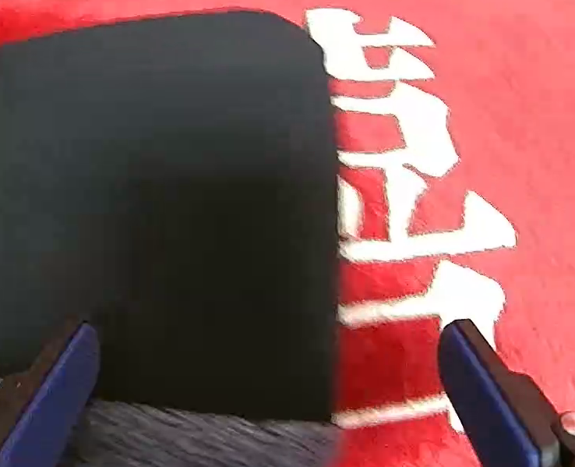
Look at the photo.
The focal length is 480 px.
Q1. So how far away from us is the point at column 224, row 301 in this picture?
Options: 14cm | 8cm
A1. 14cm

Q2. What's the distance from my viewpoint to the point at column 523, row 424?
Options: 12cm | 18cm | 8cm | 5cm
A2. 8cm

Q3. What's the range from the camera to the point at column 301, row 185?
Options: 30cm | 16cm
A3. 16cm

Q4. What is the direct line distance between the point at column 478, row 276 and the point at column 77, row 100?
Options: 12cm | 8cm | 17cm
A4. 17cm

